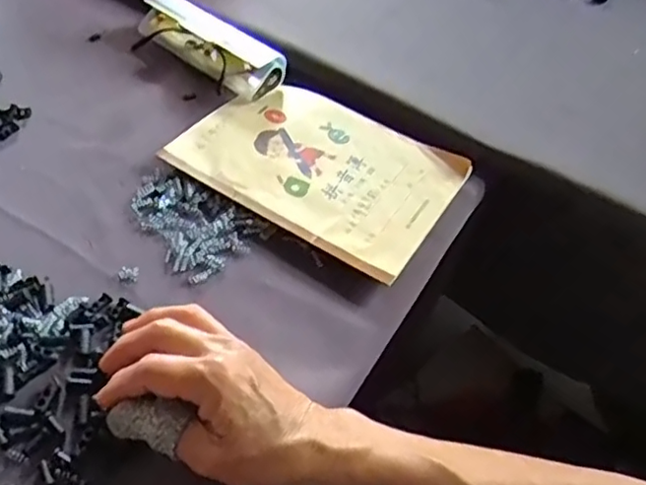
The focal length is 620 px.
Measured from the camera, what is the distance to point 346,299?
1.432ft

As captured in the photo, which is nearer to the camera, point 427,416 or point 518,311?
point 518,311

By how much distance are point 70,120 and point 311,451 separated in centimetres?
35.2

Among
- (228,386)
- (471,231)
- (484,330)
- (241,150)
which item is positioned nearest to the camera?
(228,386)

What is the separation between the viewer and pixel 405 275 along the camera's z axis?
17.55 inches

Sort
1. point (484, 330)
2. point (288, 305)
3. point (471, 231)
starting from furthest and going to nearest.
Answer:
point (484, 330), point (471, 231), point (288, 305)

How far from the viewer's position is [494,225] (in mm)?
606

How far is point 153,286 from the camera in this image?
0.422 metres

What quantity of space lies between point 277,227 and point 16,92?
0.269m

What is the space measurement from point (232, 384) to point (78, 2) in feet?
1.584

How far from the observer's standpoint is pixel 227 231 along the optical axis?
454 millimetres

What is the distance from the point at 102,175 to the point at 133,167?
24 mm

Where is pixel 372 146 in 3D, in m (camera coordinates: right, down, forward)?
(0.040, -0.079, 0.514)

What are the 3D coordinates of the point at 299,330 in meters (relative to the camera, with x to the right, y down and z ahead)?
(-0.016, 0.060, 0.421)

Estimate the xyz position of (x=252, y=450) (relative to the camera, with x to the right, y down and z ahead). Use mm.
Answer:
(-36, 105, 312)

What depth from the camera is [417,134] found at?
53.7 centimetres

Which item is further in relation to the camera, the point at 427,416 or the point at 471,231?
the point at 427,416

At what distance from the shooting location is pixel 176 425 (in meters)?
0.320

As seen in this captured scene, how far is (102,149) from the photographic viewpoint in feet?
1.625

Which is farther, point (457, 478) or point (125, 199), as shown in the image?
point (125, 199)

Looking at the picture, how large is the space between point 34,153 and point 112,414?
25.6 cm

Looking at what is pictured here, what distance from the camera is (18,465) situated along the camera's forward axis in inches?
13.12

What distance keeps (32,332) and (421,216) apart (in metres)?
0.280
